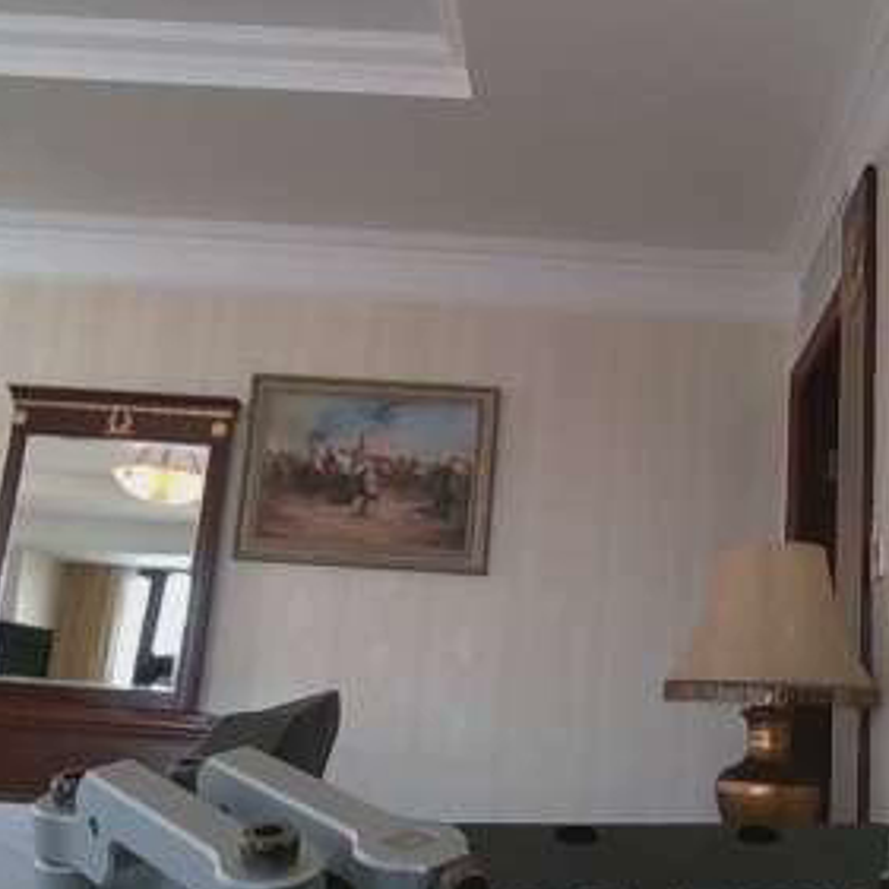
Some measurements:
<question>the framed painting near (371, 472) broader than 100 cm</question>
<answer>No.</answer>
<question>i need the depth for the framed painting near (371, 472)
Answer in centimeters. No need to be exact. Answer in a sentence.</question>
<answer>Seen from the camera, the framed painting near (371, 472) lies at a depth of 391 cm.</answer>
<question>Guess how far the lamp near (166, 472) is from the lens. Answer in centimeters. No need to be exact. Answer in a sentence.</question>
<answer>The camera is separated from the lamp near (166, 472) by 388 cm.</answer>
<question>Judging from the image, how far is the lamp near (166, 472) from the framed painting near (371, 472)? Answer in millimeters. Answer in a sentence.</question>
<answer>From the lamp near (166, 472) to the framed painting near (371, 472) it is 643 mm.</answer>
